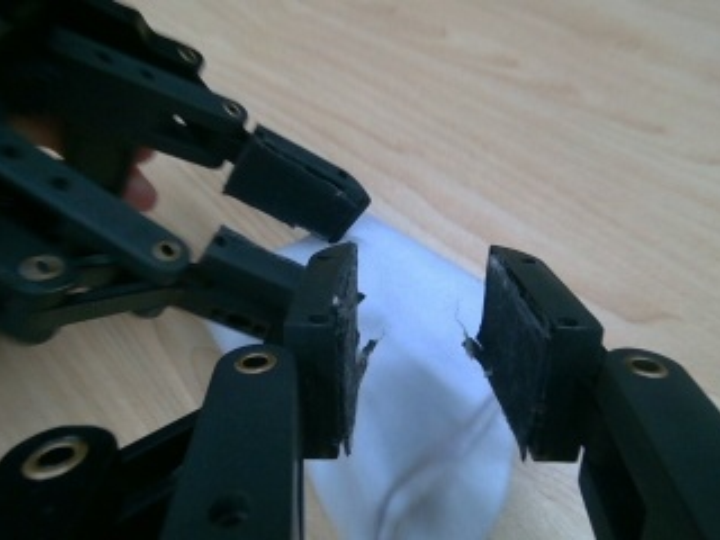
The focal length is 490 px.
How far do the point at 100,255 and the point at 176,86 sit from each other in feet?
0.20

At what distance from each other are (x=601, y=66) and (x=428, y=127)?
10.9 centimetres

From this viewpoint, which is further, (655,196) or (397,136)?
(397,136)

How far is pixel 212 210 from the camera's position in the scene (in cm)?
22.2

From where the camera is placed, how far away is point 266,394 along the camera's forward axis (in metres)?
0.06

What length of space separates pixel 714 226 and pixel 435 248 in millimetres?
118

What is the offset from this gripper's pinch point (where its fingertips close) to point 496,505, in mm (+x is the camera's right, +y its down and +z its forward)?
(25, 61, 27)

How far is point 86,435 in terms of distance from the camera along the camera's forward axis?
6.2 centimetres

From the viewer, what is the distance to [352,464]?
146 mm

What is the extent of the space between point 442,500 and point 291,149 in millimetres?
109

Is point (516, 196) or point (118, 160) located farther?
point (516, 196)

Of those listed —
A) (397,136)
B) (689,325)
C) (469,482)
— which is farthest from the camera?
(397,136)

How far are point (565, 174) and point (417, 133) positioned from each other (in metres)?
0.07

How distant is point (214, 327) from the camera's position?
0.18 meters

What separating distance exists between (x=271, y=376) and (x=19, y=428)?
0.15 m

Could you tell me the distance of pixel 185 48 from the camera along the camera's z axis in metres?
0.15

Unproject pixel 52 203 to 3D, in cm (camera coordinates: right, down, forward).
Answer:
(-5.9, -1.3, 9.6)

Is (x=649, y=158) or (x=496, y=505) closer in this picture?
(x=496, y=505)

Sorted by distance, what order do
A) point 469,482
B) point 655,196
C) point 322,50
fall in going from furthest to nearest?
point 322,50, point 655,196, point 469,482

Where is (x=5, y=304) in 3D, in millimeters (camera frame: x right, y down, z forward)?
(-62, 6, 88)

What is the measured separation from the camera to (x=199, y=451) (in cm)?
5.5

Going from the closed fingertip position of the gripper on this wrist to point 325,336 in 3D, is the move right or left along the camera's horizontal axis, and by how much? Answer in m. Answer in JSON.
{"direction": "left", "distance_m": 0.019}

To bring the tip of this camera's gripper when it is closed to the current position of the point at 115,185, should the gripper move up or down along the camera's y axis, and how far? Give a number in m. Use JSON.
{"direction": "up", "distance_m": 0.032}

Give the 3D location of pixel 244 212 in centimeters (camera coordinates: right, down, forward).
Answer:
(-5.1, -2.5, 22.0)

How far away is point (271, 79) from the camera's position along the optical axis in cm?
27.5

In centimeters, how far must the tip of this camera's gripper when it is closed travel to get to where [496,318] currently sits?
2.1

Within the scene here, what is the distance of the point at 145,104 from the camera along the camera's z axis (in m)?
0.13
